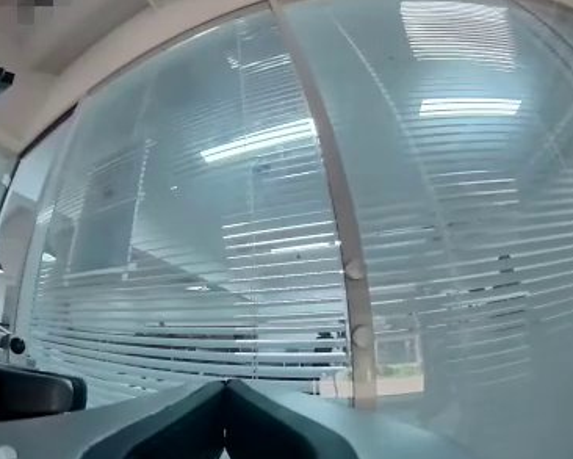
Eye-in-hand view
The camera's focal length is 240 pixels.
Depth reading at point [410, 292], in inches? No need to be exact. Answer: 16 inches
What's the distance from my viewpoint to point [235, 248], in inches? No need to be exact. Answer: 20 inches
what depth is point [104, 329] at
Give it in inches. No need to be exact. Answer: 18 inches
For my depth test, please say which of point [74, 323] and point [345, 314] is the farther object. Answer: point [74, 323]
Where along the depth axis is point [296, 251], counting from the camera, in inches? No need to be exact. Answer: 19 inches
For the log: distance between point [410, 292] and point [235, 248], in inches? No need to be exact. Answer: 14 inches
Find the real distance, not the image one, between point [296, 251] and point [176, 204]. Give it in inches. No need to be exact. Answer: 14 inches
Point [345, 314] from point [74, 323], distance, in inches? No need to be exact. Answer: 29 inches
